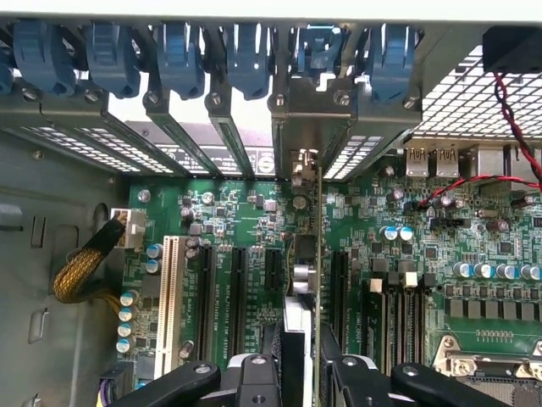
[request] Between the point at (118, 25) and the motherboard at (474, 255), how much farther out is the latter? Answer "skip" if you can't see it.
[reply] Around 11.3 centimeters, I think.
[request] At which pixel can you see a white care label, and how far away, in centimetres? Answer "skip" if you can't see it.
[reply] skip
